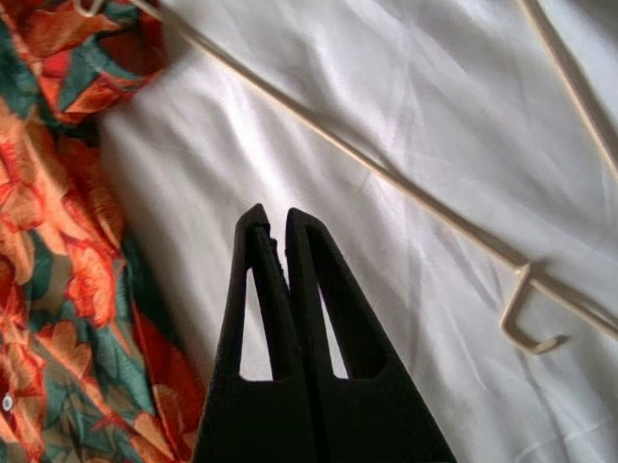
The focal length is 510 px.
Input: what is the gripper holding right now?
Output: nothing
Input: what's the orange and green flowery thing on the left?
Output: it's a piece of clothing with a floral print, probably a shirt.
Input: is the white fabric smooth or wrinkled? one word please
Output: wrinkled
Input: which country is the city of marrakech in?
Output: marrakech is in morocco.
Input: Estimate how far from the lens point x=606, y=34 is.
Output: The distance from the camera to point x=606, y=34 is 0.199 m.
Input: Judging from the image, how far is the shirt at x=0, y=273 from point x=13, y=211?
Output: Going straight from the shirt at x=0, y=273 to point x=13, y=211 covers 0.054 m.
